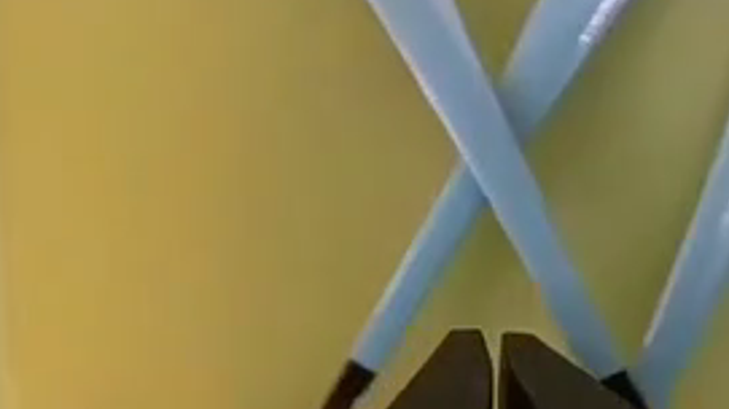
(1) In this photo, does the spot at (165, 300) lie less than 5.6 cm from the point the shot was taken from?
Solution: No
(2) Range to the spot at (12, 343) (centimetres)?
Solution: The spot at (12, 343) lies at roughly 13.6 cm from the camera.
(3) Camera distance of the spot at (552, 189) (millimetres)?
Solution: The distance between the lens and the spot at (552, 189) is 112 mm.
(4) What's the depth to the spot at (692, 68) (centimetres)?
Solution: In this image, the depth of the spot at (692, 68) is roughly 10.5 cm.
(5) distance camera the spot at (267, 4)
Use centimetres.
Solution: Along the camera's viewing axis, the spot at (267, 4) is 11.6 cm out.
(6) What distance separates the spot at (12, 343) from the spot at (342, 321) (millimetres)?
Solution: Going straight from the spot at (12, 343) to the spot at (342, 321) covers 53 mm.
